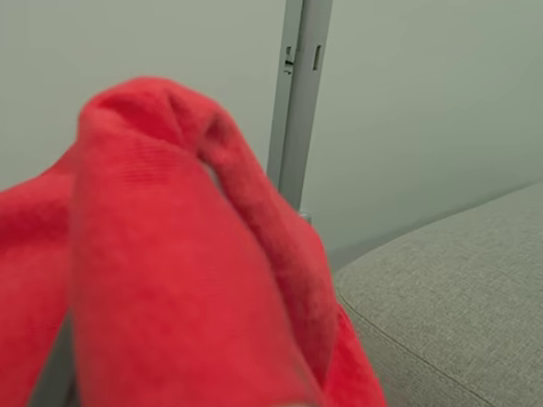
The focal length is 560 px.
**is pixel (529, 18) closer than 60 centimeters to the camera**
No

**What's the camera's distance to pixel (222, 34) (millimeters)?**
646 millimeters

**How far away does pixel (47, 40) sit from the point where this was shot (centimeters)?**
49.6 centimeters

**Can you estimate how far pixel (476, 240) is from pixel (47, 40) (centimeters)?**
47.1 centimeters

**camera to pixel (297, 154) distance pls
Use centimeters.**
82.9 centimeters

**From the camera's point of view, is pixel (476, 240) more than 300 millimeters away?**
Yes

